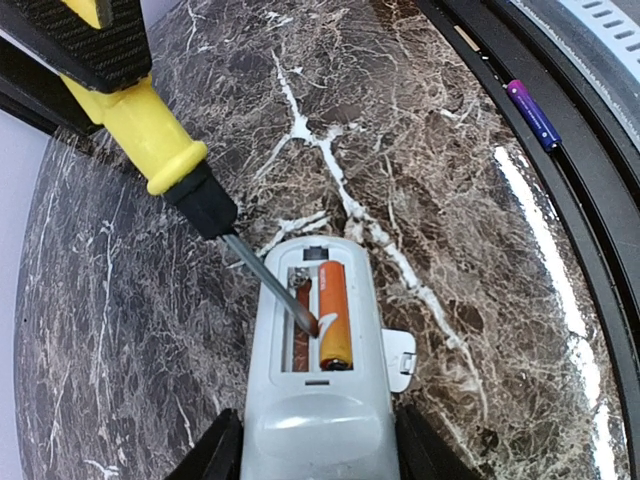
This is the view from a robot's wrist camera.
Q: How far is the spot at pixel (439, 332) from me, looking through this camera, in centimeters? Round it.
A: 14
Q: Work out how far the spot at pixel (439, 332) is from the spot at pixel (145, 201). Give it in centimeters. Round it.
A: 26
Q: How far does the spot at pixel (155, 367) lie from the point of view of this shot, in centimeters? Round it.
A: 22
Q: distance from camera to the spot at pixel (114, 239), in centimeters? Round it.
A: 29
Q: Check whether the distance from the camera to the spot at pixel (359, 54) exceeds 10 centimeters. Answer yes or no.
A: yes
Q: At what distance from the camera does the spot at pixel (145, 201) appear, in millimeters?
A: 281
